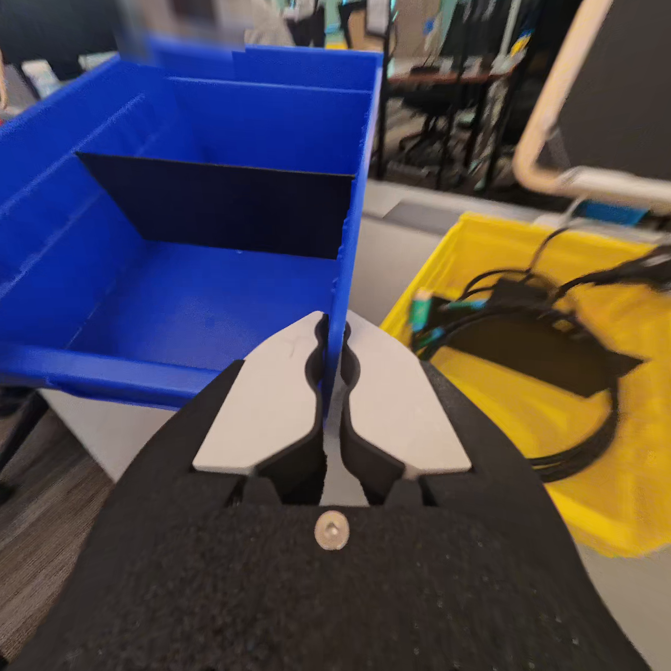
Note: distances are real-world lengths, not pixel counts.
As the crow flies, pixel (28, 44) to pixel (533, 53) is 3475 millimeters.
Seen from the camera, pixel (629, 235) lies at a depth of 481 millimeters.
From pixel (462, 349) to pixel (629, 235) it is 420 millimeters.
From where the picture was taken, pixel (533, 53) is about 1215 millimeters away.
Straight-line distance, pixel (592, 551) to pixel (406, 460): 275 millimeters.
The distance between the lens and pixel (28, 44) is 2149 millimeters.
